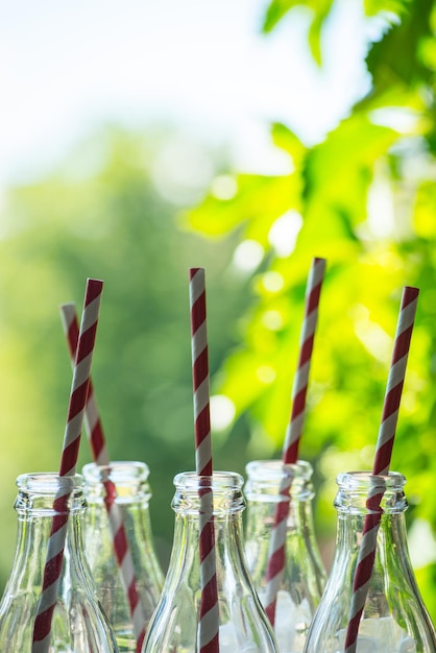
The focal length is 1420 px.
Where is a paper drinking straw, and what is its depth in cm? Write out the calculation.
Pixel: (292, 436)
Edges: (270, 621), (317, 258)
Apparent size = sqrt((317 - 270)^2 + (621 - 258)^2) = 366 px
Physical size ≈ 15.7 cm
Depth = focal length * physical size / apparent size = 1420 * 15.7 / 366 = 60.9 cm
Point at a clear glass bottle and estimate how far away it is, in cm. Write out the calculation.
Pixel: (137, 545)
Edges: (114, 463), (132, 651)
Apparent size = sqrt((132 - 114)^2 + (651 - 463)^2) = 189 px
Physical size ≈ 8.2 cm
Depth = focal length * physical size / apparent size = 1420 * 8.2 / 189 = 61.6 cm
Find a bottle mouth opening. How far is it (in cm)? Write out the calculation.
Pixel: (49, 493)
Edges: (18, 493), (83, 494)
Apparent size = sqrt((83 - 18)^2 + (494 - 493)^2) = 65 px
Physical size ≈ 2.5 cm
Depth = focal length * physical size / apparent size = 1420 * 2.5 / 65 = 54.6 cm
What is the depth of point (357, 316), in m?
0.89
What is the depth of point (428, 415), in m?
0.79
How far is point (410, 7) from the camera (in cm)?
74.6
